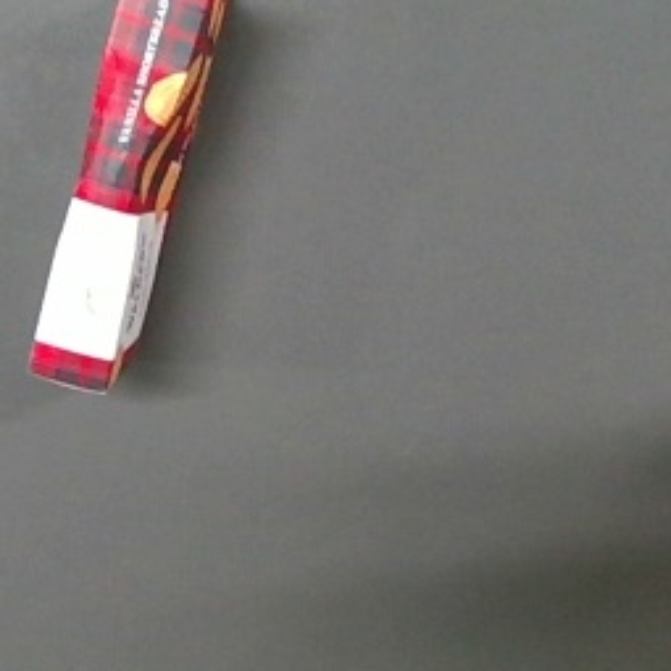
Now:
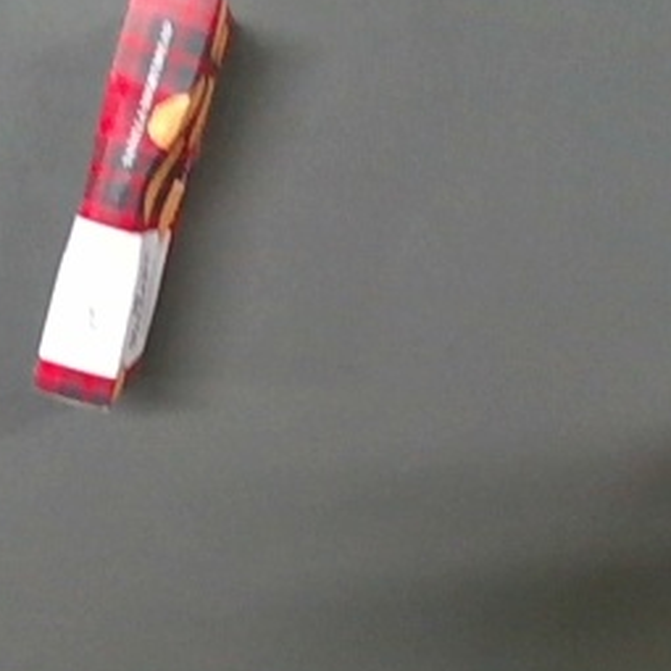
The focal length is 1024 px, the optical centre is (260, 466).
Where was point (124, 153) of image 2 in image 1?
[121, 132]
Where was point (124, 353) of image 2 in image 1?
[122, 336]
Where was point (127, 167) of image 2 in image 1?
[123, 146]
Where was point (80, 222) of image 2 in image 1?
[76, 203]
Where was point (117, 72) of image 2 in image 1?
[112, 48]
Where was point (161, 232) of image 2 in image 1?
[158, 213]
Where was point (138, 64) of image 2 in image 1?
[134, 40]
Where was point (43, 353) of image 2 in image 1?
[39, 337]
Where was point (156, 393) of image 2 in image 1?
[154, 377]
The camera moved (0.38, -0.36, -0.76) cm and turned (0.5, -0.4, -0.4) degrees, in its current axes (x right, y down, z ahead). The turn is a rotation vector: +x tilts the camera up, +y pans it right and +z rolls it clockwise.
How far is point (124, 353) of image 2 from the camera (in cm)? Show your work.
In image 1: (122, 336)
Lens distortion: small
Without the rotation = (122, 336) rotated by (-0.5, 0.4, 0.4) degrees = (130, 344)
Parallax in y = 344 - 353 = -9 px, too small to triangulate
Depth: about 53.0 cm
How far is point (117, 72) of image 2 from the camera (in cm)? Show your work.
In image 1: (112, 48)
Lens distortion: small
Without the rotation = (112, 48) rotated by (-0.5, 0.4, 0.4) degrees = (123, 58)
Parallax in y = 58 - 72 = -14 px
Pixels from centre = 58 - 466 = -408 px
Depth = (focal length * move down - pixels from centre * move ahead) / parallax = (1024 * (-0.36) - (-408) * (-0.76)) / (-14) = (-368.64 - 310.08) / (-14) = -678.72 / (-14) = 48.5 cm
